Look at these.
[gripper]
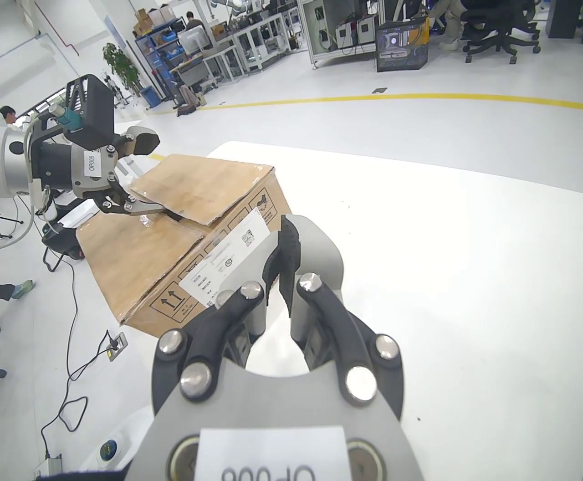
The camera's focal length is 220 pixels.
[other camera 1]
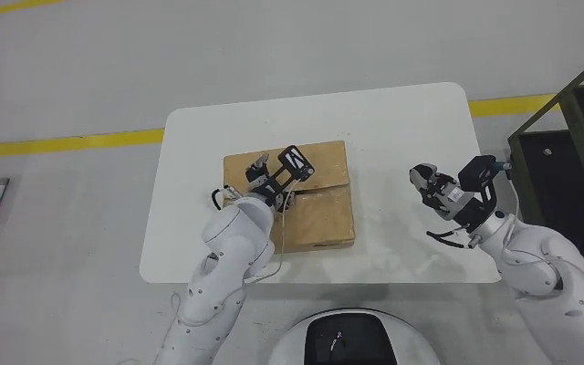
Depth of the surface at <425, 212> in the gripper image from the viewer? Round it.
35 centimetres

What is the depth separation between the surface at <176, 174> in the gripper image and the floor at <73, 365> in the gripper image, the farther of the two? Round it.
78 centimetres

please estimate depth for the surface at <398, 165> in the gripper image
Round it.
44 centimetres

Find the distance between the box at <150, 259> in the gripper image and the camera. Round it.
25 centimetres

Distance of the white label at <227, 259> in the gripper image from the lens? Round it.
27 centimetres

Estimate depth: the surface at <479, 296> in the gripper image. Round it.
25 centimetres

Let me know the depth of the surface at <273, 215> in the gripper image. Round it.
30 centimetres

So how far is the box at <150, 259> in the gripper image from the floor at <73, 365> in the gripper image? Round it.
156 centimetres

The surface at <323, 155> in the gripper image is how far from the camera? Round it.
55 centimetres

